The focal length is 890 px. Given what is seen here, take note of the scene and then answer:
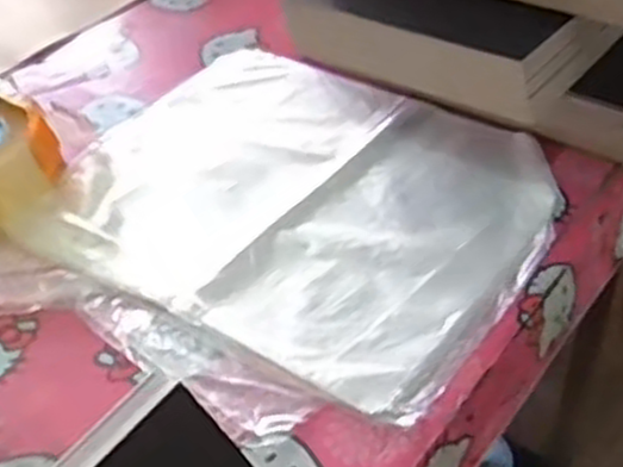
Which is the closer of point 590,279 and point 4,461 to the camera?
point 4,461

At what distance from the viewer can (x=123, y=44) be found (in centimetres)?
101.8

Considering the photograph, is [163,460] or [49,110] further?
[49,110]

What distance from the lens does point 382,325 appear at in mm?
651

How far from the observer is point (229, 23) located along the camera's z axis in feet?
3.39

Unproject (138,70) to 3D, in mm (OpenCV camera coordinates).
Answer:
(-174, -167, 976)

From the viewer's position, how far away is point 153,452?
44.3cm

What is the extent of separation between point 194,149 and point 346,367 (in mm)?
313

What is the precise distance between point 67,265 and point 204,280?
119 mm

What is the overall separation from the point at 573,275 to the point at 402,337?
149mm

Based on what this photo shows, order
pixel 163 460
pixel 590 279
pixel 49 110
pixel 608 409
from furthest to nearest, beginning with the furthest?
pixel 608 409 → pixel 49 110 → pixel 590 279 → pixel 163 460

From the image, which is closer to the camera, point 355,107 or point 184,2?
point 355,107

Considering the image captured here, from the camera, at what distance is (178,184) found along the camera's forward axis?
812 mm

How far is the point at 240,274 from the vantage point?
71.0cm

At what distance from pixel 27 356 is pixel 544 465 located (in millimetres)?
713

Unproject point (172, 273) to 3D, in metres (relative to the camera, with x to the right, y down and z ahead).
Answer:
(-0.105, 0.032, 0.719)

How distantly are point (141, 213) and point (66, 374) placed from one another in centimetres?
16.3

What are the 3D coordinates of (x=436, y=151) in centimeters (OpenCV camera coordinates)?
(11.2, -7.3, 79.4)

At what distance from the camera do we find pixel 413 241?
2.333 ft

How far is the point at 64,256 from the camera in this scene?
75.9 cm

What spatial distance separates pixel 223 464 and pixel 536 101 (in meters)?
0.42

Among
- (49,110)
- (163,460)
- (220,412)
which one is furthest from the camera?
(49,110)

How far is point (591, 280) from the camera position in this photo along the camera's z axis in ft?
2.29
